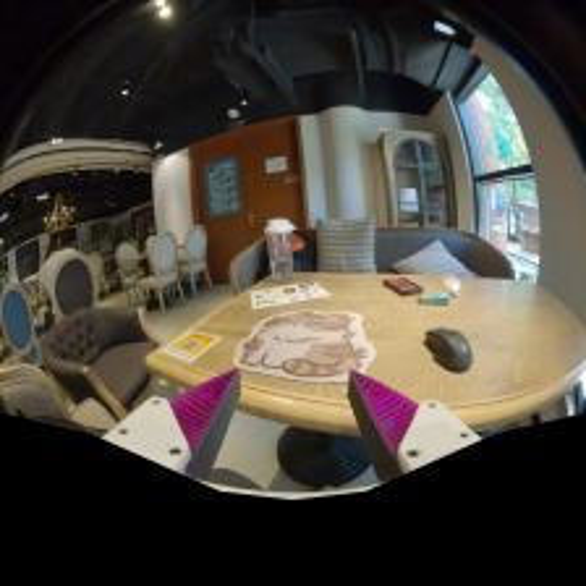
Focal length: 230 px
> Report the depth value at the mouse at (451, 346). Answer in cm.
Approx. 28.4 centimeters
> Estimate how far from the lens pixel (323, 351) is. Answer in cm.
Approx. 38.1 centimeters
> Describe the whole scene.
A wooden table in a café-like room holds a cat-shaped mat, a clear cup with a white lid, a dark mouse and a few small items. Behind it are a sofa with striped cushions, a brown door and a cabinet, with a window to the right. More chairs stand on the left, and an open gripper with purple finger pads is in the foreground.
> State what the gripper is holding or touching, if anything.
The gripper is open and doesn't appear to be holding anything.
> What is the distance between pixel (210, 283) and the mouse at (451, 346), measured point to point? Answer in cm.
Approx. 379.8 centimeters
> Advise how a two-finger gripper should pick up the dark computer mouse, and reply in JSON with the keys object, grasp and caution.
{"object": "dark computer mouse", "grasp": "close the fingers on its two long sides from above", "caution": "use light force and avoid pressing the buttons"}
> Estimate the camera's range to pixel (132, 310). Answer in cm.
Approx. 99.2 centimeters
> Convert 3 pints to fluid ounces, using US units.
48 US fluid ounces
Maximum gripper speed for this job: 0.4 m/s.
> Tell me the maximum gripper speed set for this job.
The maximum gripper speed is 0.4 m/s.
